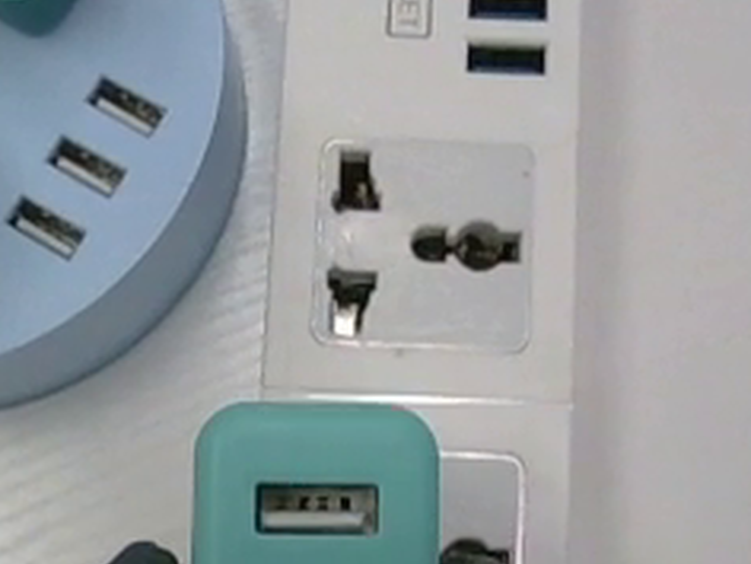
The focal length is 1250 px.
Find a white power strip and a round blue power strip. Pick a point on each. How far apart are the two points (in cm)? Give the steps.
White power strip: at (428, 173), depth ~ 19.9 cm
Round blue power strip: at (81, 148), depth ~ 20.2 cm
Difference across the image ~ 5.6 cm
Depth difference = 20.2 - 19.9 = 0.3 cm
Total distance = sqrt(difference across the image**2 + depth difference**2) = sqrt(5.6**2 + 0.3**2) = 5.6 cm
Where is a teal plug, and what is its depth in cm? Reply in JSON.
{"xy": [316, 501], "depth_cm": 12.9}
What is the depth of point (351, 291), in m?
0.196
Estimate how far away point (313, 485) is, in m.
0.129
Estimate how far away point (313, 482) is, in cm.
12.9
